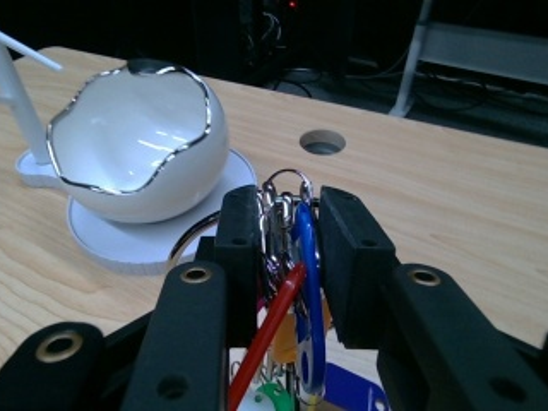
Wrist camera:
(1) At which pixel can you see the wavy-rimmed bowl, and how far away, in metres?
Solution: (139, 146), 0.279 meters
(2) Need depth of the spot at pixel (273, 38) from the camera. Report lengths in metres.
Solution: 1.836
(3) Is it more than 0.47 meters from the camera to the upright post located at (2, 72)? True or false?
Solution: false
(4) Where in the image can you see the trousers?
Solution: not in this picture
